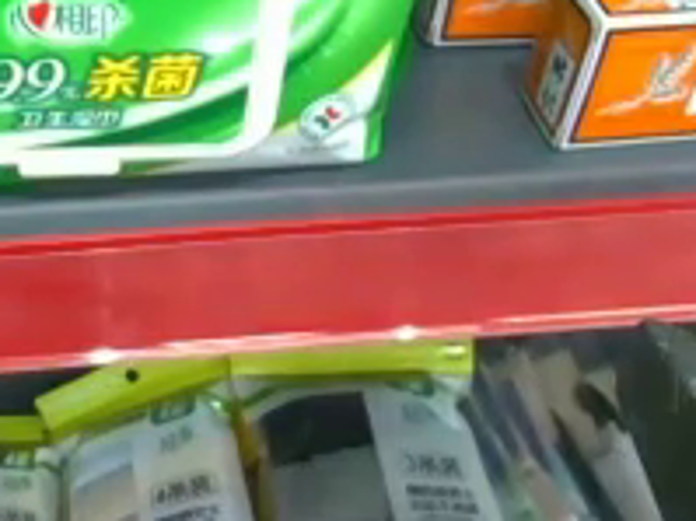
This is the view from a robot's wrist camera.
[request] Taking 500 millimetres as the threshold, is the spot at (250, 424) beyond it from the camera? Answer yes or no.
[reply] Yes.
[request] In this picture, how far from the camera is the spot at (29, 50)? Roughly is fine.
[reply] It's about 290 millimetres away.
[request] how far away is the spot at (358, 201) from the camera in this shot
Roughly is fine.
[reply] It's roughly 356 millimetres from the lens.
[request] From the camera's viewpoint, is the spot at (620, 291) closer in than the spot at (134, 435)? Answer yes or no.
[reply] Yes.
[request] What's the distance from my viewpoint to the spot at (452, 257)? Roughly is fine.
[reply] Around 368 millimetres.
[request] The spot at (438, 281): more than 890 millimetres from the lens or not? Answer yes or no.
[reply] No.
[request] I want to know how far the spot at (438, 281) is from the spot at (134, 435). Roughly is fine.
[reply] The distance is about 411 millimetres.
